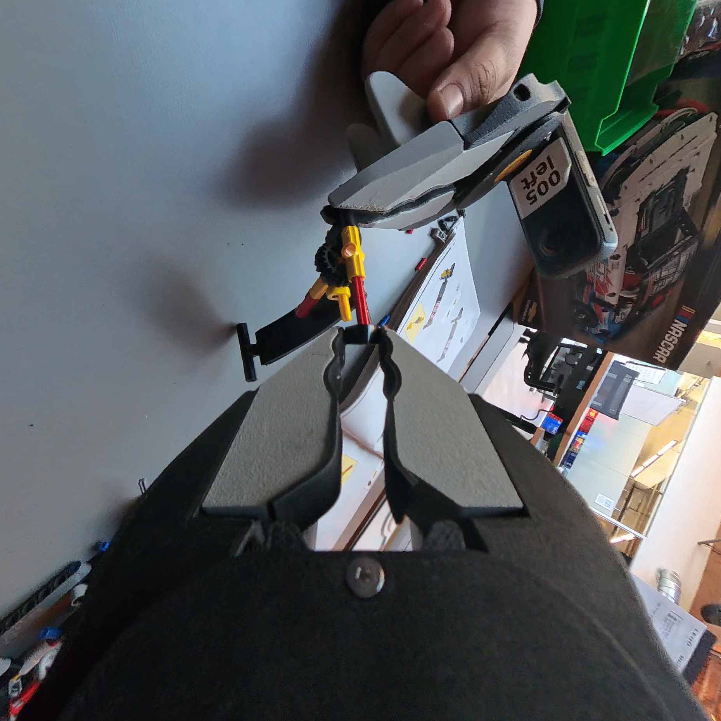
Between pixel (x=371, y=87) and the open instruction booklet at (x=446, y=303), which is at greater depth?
open instruction booklet at (x=446, y=303)

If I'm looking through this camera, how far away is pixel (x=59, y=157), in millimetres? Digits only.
129

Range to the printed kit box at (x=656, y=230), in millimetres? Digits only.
470

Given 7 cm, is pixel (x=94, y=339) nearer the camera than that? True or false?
False.

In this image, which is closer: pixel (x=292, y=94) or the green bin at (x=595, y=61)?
pixel (x=292, y=94)

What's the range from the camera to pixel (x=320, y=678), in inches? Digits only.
1.6

